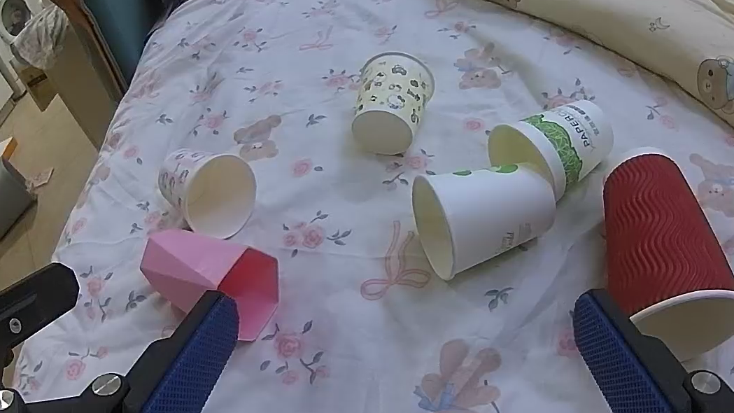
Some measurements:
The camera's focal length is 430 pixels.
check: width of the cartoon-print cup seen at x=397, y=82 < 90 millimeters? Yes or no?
yes
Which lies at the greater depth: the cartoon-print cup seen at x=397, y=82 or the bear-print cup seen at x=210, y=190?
cartoon-print cup
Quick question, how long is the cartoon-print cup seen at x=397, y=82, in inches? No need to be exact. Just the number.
4
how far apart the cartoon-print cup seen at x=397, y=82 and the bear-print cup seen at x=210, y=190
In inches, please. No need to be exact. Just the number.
7
